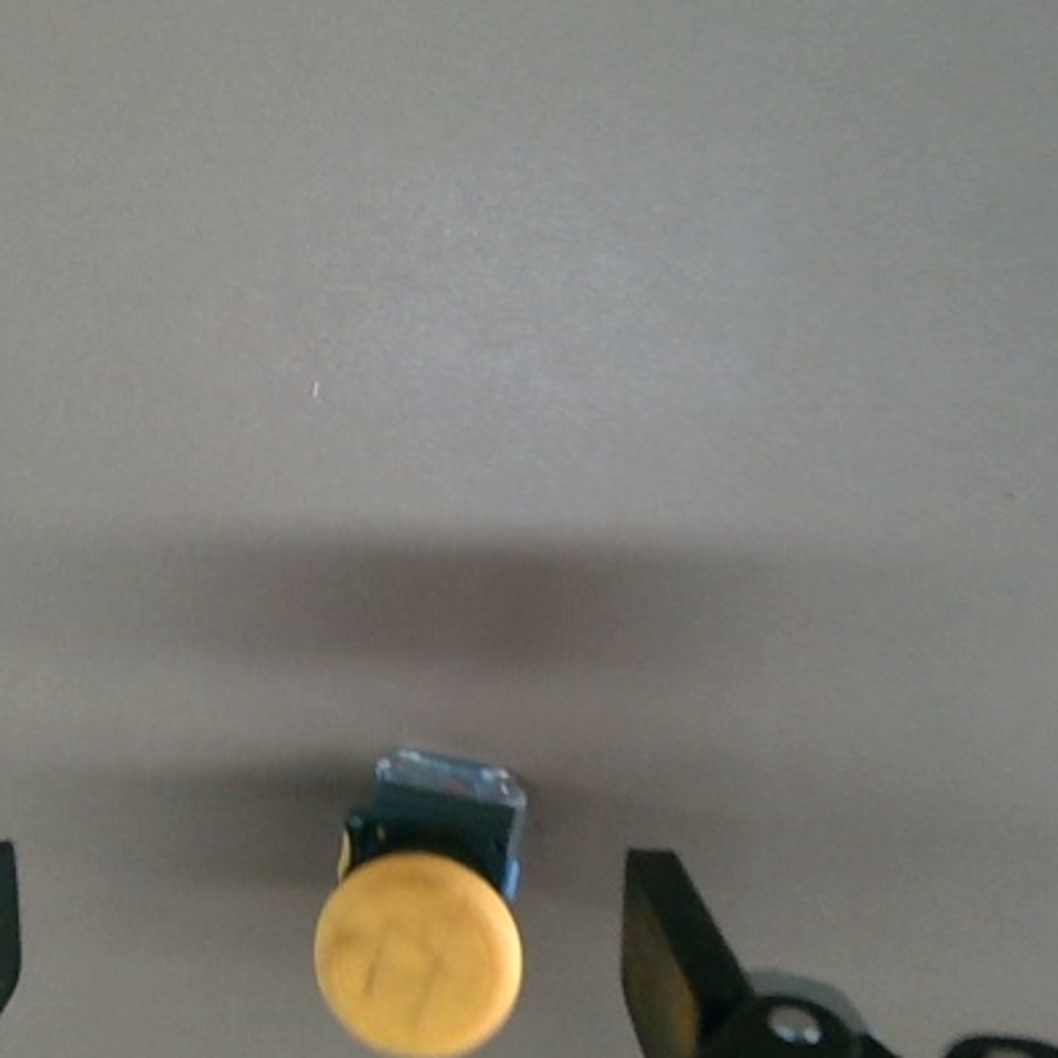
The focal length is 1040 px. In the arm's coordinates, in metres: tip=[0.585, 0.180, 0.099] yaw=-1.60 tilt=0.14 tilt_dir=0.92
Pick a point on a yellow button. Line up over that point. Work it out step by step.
Yellow button: pixel (419, 947)
Where the gripper would land: (400, 718)
Offset right in the picture ≈ 0.012 m
Offset up in the picture ≈ -0.025 m
Picture right, in the arm's axes = (cos(yaw), sin(yaw)) = (cos(-1.60), sin(-1.60)) = (-0.029, -1.000)
Picture up, in the arm's axes = (-sin(yaw), cos(yaw)) = (1.000, -0.029)
Move = offset right × picture right + offset up × picture up = 0.012 × (-0.029, -1.000) + (-0.025) × (1.000, -0.029) = (-0.025, -0.011) m
Target = tip + move = (0.585, 0.180) + (-0.025, -0.011) = (0.560, 0.169) m
Distance to move = √((-0.025)² + (-0.011)²) = 0.027 m
Lined up to begin with (within 0.02 m)? 0.027 ≥ 0.02, so no
